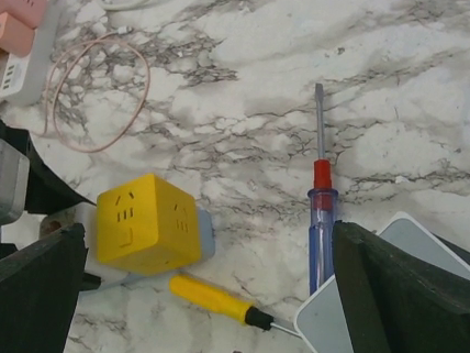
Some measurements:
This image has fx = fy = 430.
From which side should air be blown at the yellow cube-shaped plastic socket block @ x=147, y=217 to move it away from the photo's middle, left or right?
right
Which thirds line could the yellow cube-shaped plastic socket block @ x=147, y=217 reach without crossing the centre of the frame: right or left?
left
